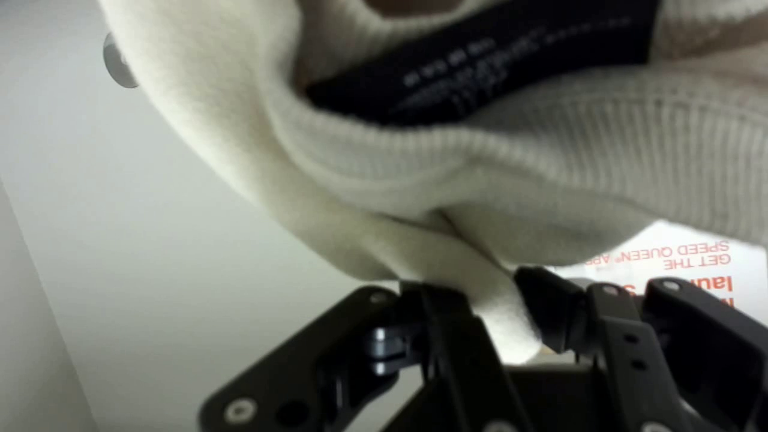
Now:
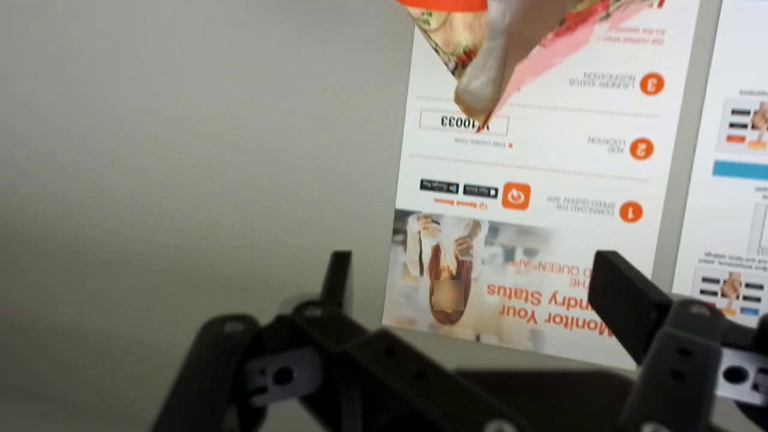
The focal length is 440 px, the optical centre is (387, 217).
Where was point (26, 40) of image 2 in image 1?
[53, 179]
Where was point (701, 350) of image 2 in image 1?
on the gripper
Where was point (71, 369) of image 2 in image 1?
out of view
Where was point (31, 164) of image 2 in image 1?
[99, 289]
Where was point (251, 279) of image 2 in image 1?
hidden
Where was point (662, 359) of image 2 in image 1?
on the gripper
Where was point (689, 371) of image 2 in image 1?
on the gripper
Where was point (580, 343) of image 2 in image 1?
hidden
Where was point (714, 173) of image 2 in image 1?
out of view
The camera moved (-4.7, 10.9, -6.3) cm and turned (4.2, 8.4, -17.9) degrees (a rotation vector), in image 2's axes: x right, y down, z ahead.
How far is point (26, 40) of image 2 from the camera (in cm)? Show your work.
In image 1: (53, 179)
Lens distortion: small
Corrected for the turn = (53, 179) rotated by (-4.2, -8.4, 17.9) degrees = (-28, 85)
Disparity in x = -28 − 26 = -54 px
Pixels from centre = -28 − 387 = -415 px
Depth = (focal length × move right − pixels from centre × move ahead) / disparity = (440 × (-4.7) − (-415) × (-6.3)) / (-54) = (-2068 − 2614.5) / (-54) = -4682.5 / (-54) = 86.7 cm
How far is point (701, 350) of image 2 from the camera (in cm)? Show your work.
In image 1: it moves with the camera, so can't triangulate
Depth ≈ 9.4 cm
